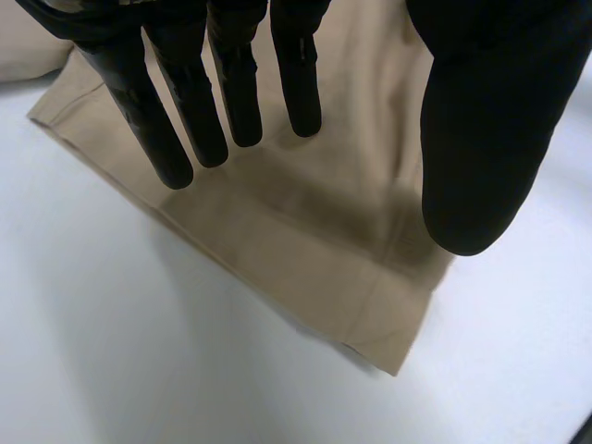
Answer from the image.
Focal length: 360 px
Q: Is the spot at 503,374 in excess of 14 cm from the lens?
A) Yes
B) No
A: A)
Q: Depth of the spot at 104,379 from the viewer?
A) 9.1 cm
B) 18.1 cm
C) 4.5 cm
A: B)
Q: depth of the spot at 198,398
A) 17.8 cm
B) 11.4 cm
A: A)
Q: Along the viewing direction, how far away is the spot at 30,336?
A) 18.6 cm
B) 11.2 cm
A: A)
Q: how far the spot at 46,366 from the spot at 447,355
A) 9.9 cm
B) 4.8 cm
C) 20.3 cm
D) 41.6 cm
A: C)
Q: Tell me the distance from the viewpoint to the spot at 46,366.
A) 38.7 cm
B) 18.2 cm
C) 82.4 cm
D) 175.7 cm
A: B)
